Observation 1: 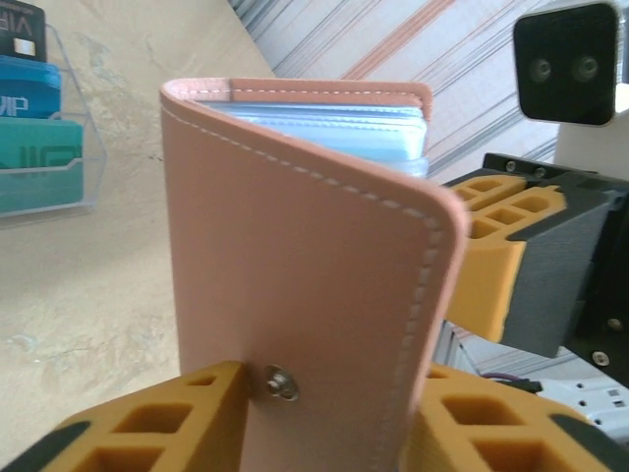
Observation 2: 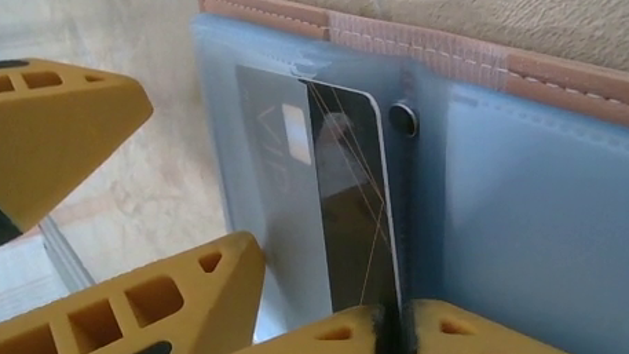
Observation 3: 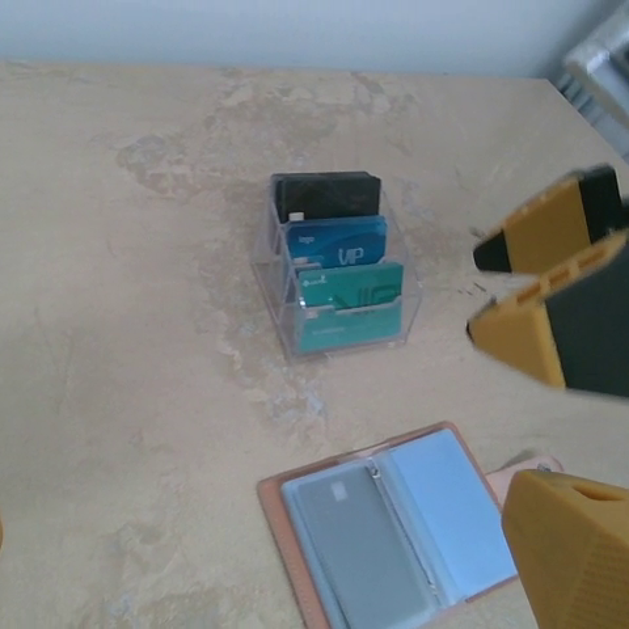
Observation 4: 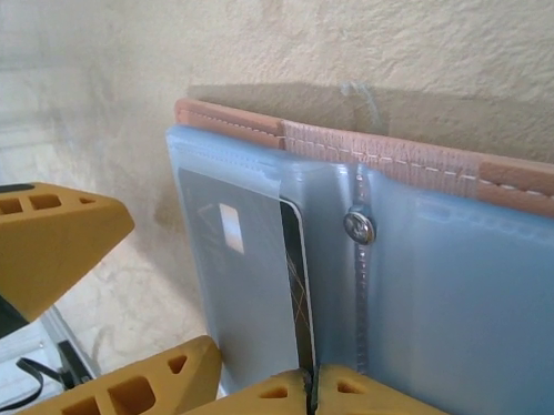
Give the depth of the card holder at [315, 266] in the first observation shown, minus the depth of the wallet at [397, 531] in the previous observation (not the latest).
-0.247m
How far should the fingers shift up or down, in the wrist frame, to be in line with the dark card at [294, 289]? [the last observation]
Up: 0.017m
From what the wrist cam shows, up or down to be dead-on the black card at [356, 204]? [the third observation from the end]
Up
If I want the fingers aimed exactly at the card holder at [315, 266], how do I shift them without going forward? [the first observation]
Right: 0.000m / up: 0.038m
